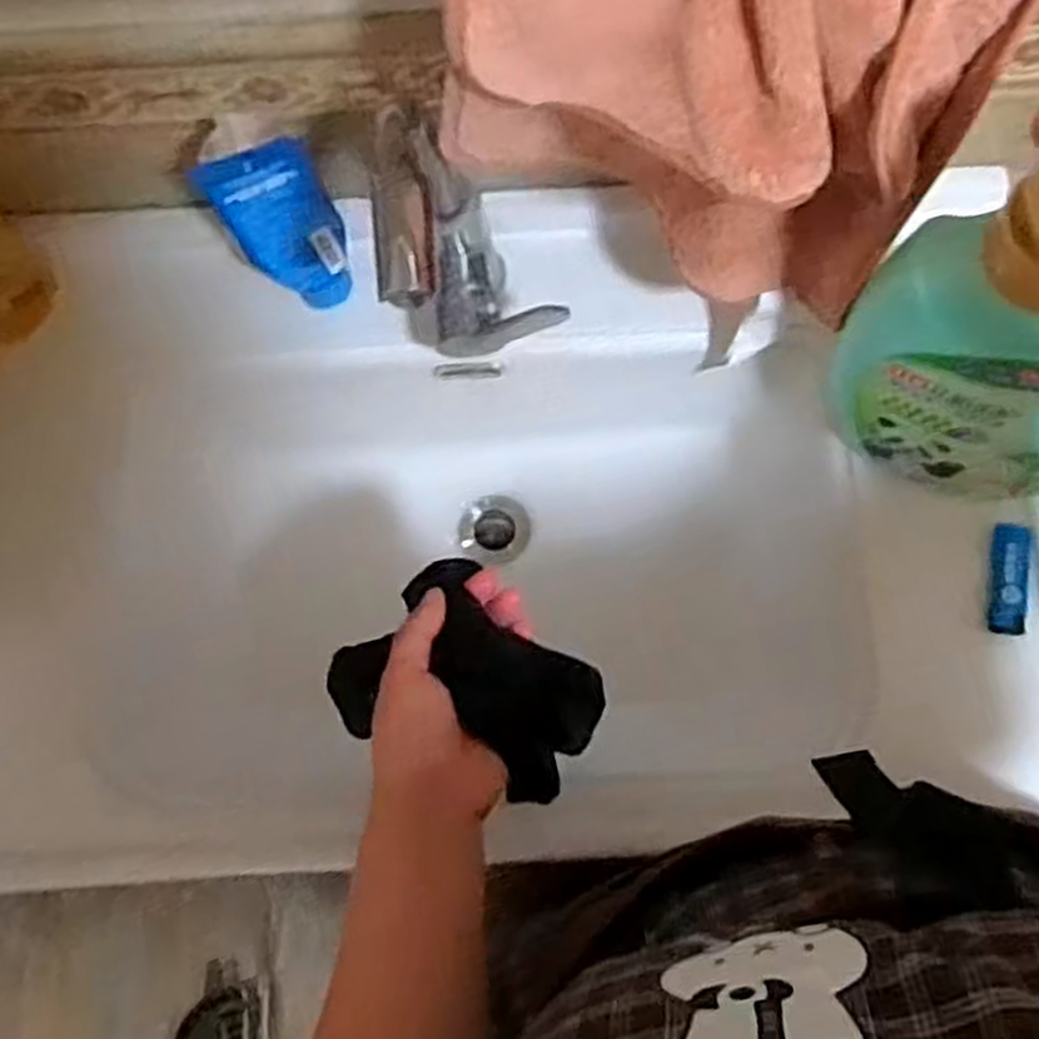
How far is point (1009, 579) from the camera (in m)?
0.635
